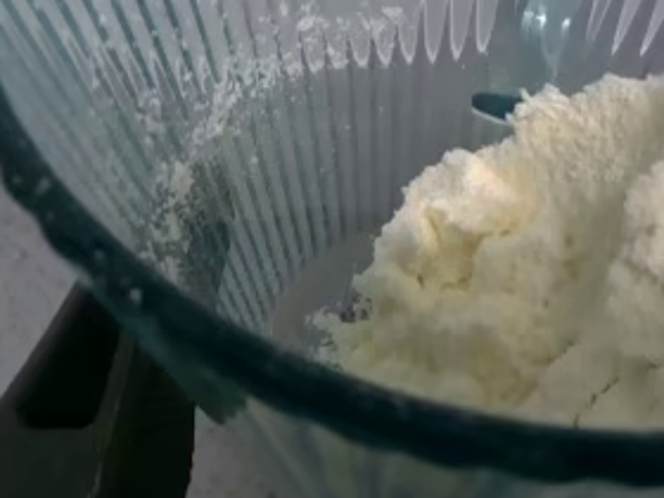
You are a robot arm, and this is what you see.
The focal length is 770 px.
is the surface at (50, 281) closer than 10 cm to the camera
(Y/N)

N

